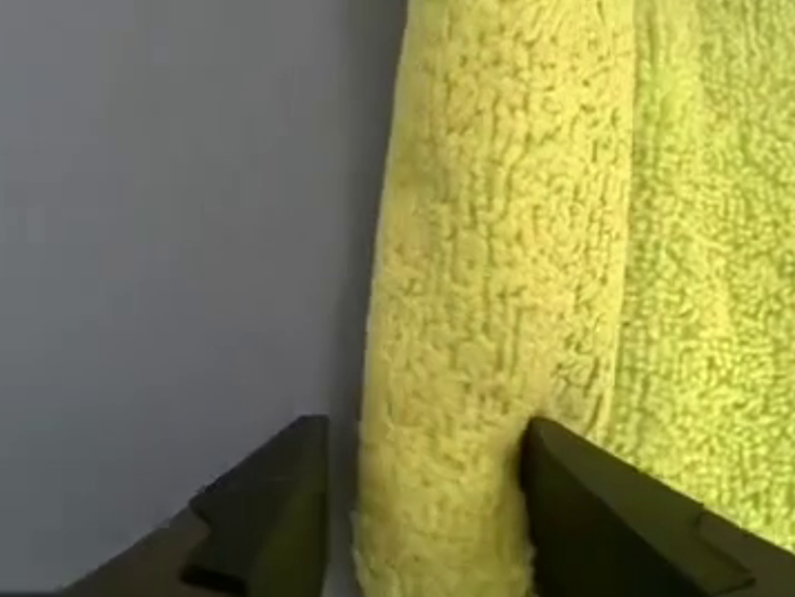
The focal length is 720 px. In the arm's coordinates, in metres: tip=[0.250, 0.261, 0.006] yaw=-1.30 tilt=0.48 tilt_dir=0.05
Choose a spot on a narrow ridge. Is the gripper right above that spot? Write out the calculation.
Narrow ridge: at (493, 257)
Where the gripper would land: (417, 448)
Offset right in the image ≈ 0.007 m
Offset up in the image ≈ 0.027 m
Image right, in the arm's axes = (cos(yaw), sin(yaw)) = (cos(-1.30), sin(-1.30)) = (0.267, -0.964)
Image up, in the arm's axes = (-sin(yaw), cos(yaw)) = (0.964, 0.267)
Move = offset right × image right + offset up × image up = 0.007 × (0.267, -0.964) + 0.027 × (0.964, 0.267) = (0.028, 0.000) m
Target = tip + move = (0.250, 0.261) + (0.028, 0.000) = (0.278, 0.261) m
Distance to move = √(0.028² + 0.000²) = 0.028 m
Lined up (within 0.02 m)? 0.028 ≥ 0.02, so no
